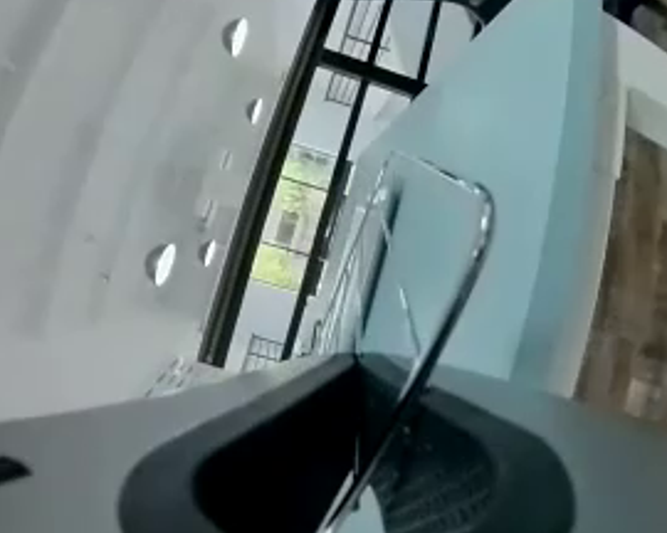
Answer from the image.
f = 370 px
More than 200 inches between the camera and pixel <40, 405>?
No.

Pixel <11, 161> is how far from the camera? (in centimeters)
268.0 centimeters.

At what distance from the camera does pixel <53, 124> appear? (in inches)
118.1 inches.

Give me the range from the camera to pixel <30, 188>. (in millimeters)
3036 millimeters.

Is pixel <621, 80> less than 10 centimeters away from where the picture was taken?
No.

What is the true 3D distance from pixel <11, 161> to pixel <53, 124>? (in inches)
22.7 inches.

